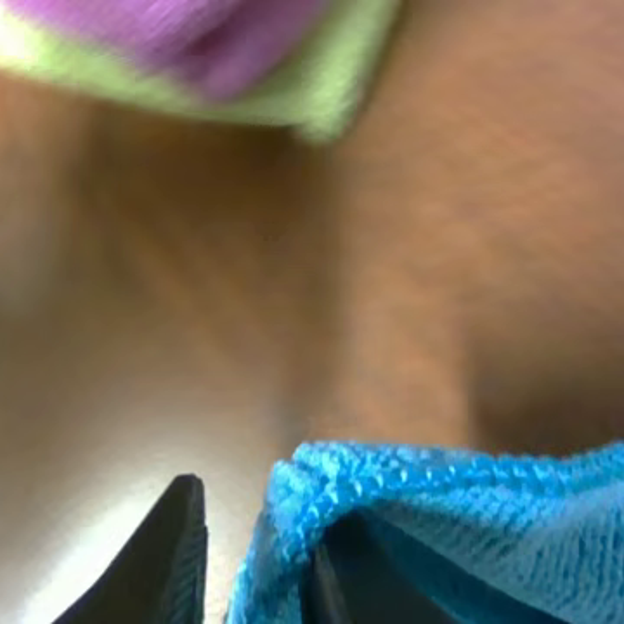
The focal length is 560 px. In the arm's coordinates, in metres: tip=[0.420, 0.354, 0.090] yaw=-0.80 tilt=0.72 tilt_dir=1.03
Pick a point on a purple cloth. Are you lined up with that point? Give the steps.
Purple cloth: at (214, 42)
Where the gripper would land if lowered vertically: (306, 490)
Offset right in the picture ~ -0.017 m
Offset up in the picture ~ 0.128 m
Picture right, in the arm's axes = (cos(yaw), sin(yaw)) = (cos(-0.80), sin(-0.80)) = (0.697, -0.717)
Picture up, in the arm's axes = (-sin(yaw), cos(yaw)) = (0.717, 0.697)
Move = offset right * picture right + offset up * picture up = -0.017 * (0.697, -0.717) + 0.128 * (0.717, 0.697) = (0.080, 0.101) m
Goal = tip + move = (0.420, 0.354) + (0.080, 0.101) = (0.500, 0.455) m
Distance to move = sqrt(0.080**2 + 0.101**2) = 0.129 m
Lined up (within 0.02 m)? 0.129 >= 0.02, so no
